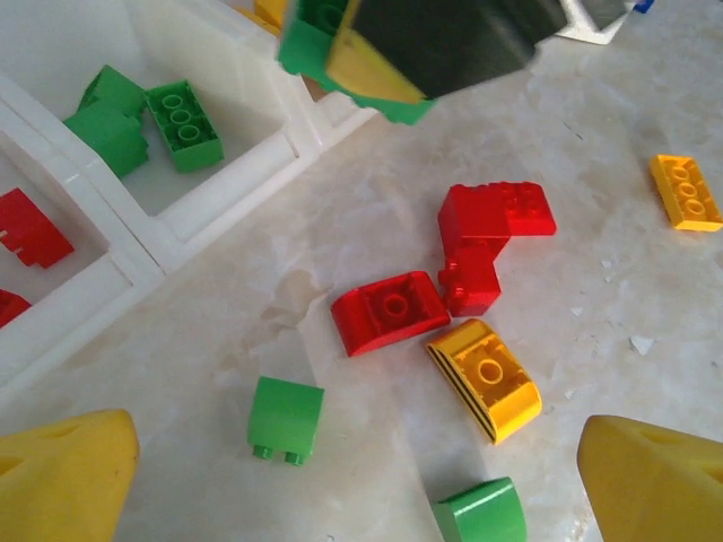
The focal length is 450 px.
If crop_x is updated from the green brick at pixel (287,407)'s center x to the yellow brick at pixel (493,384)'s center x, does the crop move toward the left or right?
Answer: right
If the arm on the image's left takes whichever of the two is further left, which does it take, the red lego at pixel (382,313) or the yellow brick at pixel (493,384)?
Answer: the red lego
